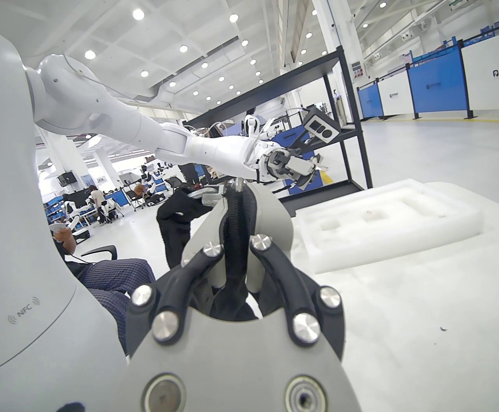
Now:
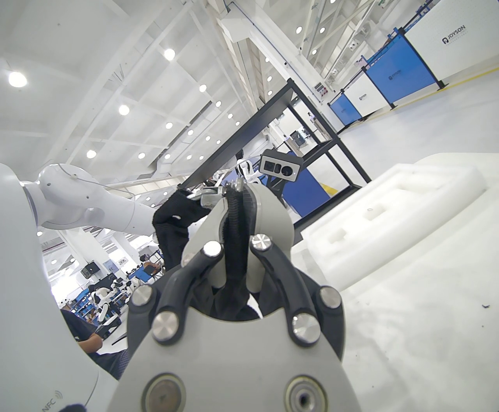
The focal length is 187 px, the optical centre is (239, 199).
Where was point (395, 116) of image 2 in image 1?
[414, 127]
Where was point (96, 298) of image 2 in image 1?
[68, 207]
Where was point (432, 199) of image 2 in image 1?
[432, 224]
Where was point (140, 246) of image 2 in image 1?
[122, 170]
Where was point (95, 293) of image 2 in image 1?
[68, 203]
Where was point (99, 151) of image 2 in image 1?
[99, 54]
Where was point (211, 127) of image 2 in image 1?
[228, 68]
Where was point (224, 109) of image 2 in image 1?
[249, 51]
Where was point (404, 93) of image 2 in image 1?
[433, 108]
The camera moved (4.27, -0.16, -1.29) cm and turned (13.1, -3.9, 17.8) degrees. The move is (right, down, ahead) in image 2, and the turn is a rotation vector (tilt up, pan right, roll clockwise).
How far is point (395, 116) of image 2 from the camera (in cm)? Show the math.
Same point in image 1: (414, 127)
Lens distortion: too large to triangulate
Depth ≈ 306.9 cm
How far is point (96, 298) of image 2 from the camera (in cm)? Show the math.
Same point in image 1: (68, 207)
Lens distortion: small
With the camera's turn undone = (68, 207) rotated by (-13.1, 3.9, -17.8) degrees = (97, 300)
Parallax in y = 300 - 298 = 2 px, too small to triangulate
Depth ≈ 418.6 cm
